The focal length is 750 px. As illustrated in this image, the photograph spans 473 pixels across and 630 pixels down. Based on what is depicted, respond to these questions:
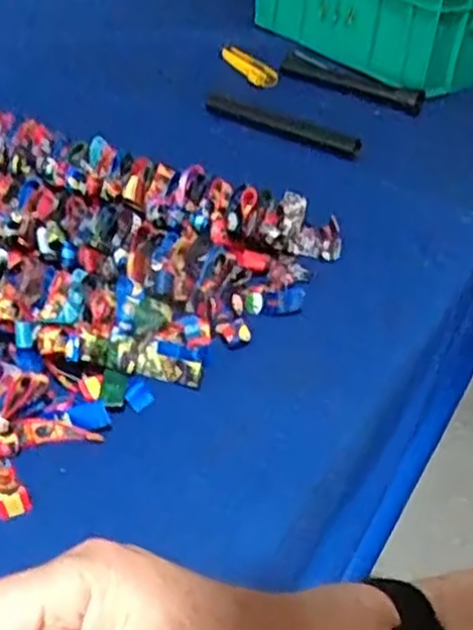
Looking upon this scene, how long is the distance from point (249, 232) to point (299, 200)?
0.072 meters

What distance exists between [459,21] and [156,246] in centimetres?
66.0

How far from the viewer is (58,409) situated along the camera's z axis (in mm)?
554

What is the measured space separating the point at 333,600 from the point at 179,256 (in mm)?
465

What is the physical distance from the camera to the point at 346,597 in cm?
29.0

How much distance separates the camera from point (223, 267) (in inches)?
26.84

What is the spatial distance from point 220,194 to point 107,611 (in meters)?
0.592

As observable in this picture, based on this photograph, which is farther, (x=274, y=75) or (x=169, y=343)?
(x=274, y=75)

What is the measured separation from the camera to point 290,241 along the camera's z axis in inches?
30.38

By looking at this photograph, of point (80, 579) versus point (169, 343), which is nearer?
point (80, 579)

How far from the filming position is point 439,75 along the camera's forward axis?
1224mm

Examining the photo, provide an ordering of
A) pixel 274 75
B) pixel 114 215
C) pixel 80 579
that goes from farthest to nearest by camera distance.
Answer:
1. pixel 274 75
2. pixel 114 215
3. pixel 80 579

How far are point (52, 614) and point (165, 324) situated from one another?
1.308ft

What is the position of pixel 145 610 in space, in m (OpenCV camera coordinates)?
(-0.031, 0.100, 0.244)

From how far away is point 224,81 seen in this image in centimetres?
123.8

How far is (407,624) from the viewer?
0.299 m

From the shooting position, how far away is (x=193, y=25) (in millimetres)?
1402

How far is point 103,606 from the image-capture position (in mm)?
244

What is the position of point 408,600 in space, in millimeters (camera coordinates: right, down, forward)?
(75, 124, 309)

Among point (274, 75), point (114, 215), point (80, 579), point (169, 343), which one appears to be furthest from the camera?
point (274, 75)

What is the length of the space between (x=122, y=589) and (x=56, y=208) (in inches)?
22.16

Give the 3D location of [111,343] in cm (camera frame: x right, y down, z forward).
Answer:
(-10.0, 2.4, 60.8)

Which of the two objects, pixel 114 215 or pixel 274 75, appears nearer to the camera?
pixel 114 215
